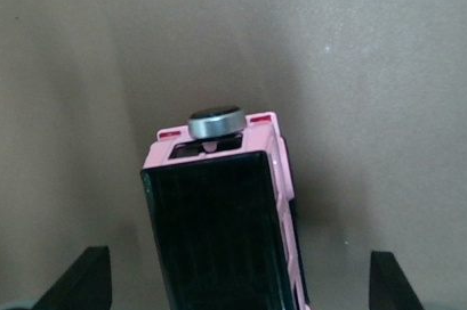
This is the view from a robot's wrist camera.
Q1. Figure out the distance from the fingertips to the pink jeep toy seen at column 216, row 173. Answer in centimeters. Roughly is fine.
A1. 5

